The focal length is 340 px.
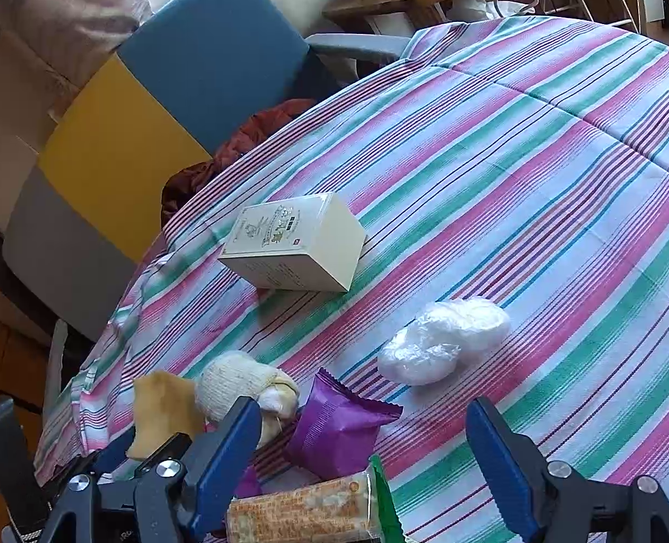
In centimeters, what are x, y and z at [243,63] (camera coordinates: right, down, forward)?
(-23.2, -51.9, 69.9)

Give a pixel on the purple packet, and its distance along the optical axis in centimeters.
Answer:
(340,432), 15.4 centimeters

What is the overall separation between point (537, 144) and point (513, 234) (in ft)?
0.306

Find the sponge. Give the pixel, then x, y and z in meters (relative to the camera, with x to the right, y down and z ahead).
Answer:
(161, 410), at (-0.130, 0.099, 0.211)

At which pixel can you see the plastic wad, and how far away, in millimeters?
(444, 342), 146 millimeters

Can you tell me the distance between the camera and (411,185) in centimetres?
25.8

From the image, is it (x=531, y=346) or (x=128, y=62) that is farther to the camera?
(x=128, y=62)

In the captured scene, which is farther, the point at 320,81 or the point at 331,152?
the point at 320,81

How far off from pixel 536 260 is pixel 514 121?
14.4 cm

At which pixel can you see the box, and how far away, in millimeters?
(296,243), 213 millimeters

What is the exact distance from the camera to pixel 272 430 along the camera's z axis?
183 mm

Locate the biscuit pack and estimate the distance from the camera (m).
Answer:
[310, 533], 0.109 m

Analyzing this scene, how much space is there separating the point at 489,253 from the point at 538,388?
0.291 ft

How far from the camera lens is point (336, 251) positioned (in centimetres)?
22.4

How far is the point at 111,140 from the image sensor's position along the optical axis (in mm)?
685

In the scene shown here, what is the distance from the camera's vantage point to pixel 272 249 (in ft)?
0.734

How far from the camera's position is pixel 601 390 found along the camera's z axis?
0.384 ft

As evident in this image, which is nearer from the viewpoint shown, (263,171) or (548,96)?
(548,96)

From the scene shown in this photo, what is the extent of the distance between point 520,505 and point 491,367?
109 millimetres

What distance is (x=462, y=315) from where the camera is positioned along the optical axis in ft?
0.489

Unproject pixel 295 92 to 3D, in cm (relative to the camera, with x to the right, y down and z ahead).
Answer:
(-10.7, -45.9, 77.1)

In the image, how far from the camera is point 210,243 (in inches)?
14.31

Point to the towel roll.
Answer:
(244, 383)
